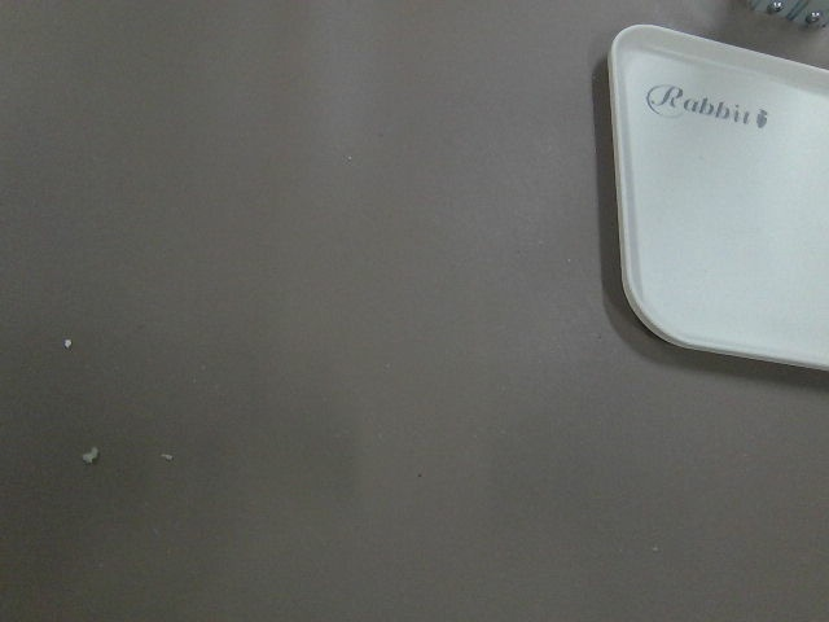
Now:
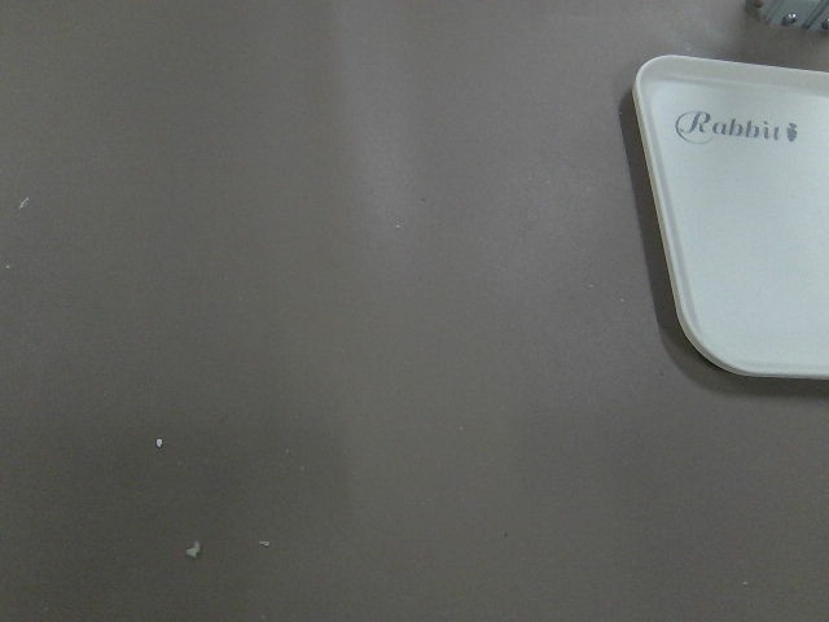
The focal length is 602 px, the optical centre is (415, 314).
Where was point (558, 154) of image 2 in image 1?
[525, 109]
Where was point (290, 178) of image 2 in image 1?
[244, 95]
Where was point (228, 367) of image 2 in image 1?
[152, 277]
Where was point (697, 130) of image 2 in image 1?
[668, 104]
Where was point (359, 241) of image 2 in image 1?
[307, 168]
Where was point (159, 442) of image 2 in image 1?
[68, 343]
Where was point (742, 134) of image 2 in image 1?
[712, 113]
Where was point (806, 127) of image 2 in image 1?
[776, 115]
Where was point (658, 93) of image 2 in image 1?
[634, 63]
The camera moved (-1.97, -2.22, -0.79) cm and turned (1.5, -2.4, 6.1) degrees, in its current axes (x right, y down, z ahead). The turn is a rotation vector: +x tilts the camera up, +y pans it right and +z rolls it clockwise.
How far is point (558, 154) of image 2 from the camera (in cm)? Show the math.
Same point in image 1: (525, 109)
Lens distortion: small
Without the rotation = (525, 109) rotated by (-1.5, 2.4, -6.1) degrees = (528, 113)
Shift in y = 113 - 154 = -41 px
Pixels from centre = 113 - 314 = -201 px
Depth = (focal length * move down - pixels from centre * move ahead) / shift = (602 * (-2.22) - (-201) * (-0.79)) / (-41) = (-1336.44 - 158.79) / (-41) = -1495.23 / (-41) = 36.5 cm
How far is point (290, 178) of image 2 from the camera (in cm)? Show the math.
Same point in image 1: (244, 95)
Lens distortion: small
Without the rotation = (244, 95) rotated by (-1.5, 2.4, -6.1) degrees = (251, 133)
Shift in y = 133 - 178 = -45 px
Pixels from centre = 133 - 314 = -181 px
Depth = (focal length * move down - pixels from centre * move ahead) / shift = (602 * (-2.22) - (-181) * (-0.79)) / (-45) = (-1336.44 - 142.99) / (-45) = -1479.43 / (-45) = 32.9 cm
